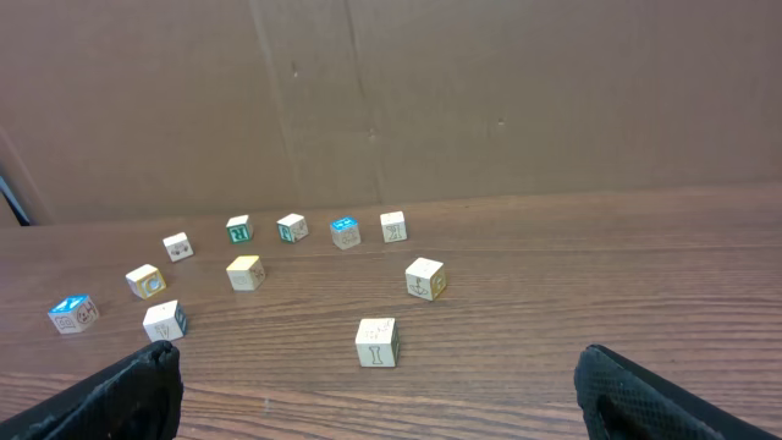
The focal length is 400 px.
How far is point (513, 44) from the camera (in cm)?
52.3
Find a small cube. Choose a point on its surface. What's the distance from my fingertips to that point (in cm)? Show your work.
Where the fingertips would meet: at (386, 363), depth ≈ 9.5 cm
Small cube: at (75, 313), depth ≈ 44.9 cm
Ahead = object depth - fingertip depth = 44.9 - 9.5 = 35.4 cm
Right of the fingertips ≈ -35.8 cm
Down from the fingertips ≈ 7.4 cm
Straight-line distance = √(ahead² + right² + down²) = √(35.4² + (-35.8)² + 7.4²) = 50.9 cm
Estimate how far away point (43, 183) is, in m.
0.82
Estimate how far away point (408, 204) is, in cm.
64.1
